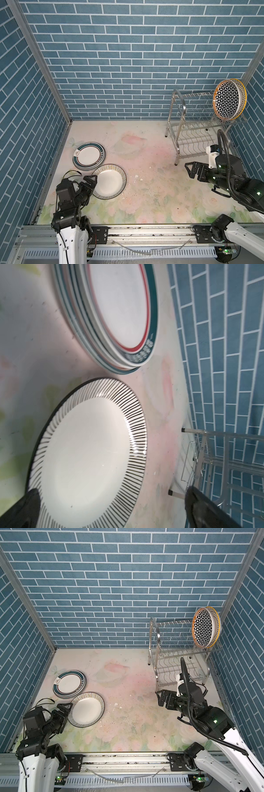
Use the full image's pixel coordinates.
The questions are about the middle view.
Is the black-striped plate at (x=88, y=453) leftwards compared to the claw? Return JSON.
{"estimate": true}
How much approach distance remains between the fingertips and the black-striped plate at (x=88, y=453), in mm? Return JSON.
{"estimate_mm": 94}
